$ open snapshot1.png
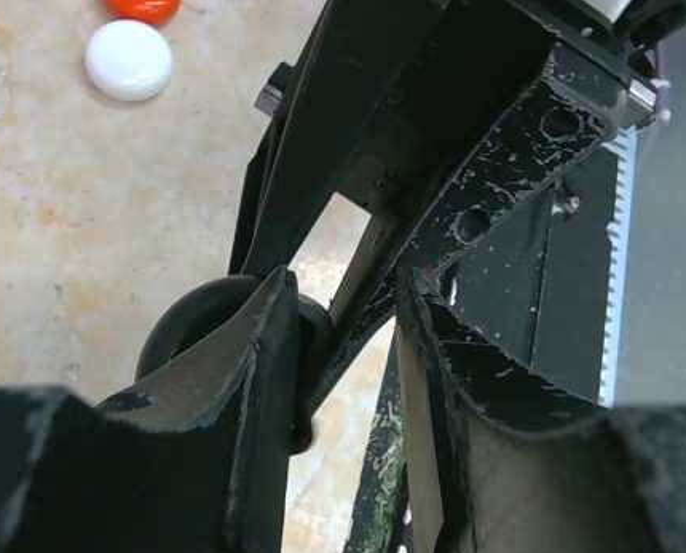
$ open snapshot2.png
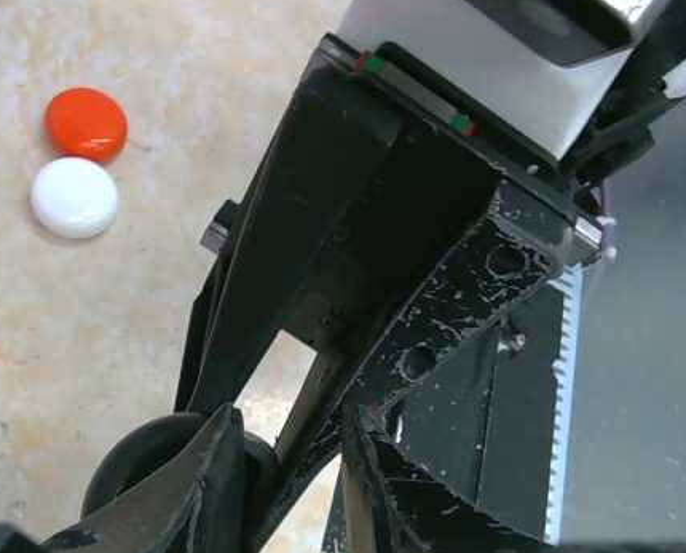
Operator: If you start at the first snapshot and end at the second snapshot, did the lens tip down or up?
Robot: up
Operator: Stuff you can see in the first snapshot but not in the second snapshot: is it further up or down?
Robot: down
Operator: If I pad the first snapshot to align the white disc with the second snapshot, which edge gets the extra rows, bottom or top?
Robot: top
